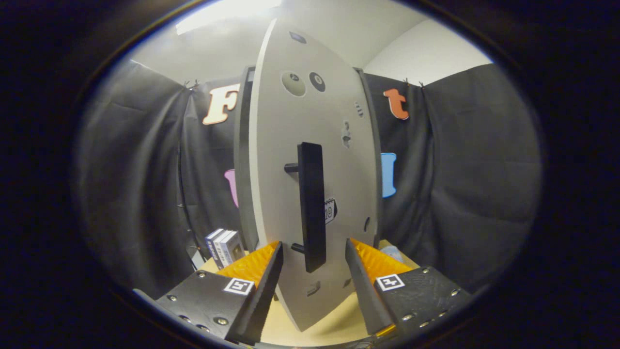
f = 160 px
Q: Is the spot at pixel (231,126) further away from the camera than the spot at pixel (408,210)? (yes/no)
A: no
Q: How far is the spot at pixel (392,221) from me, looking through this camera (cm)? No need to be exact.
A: 101 centimeters
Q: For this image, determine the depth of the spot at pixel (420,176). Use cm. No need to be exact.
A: 95 centimeters
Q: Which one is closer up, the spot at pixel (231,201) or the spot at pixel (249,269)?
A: the spot at pixel (249,269)
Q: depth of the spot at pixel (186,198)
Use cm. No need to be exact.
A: 79 centimeters
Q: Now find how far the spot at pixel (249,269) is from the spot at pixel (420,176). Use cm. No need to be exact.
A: 118 centimeters
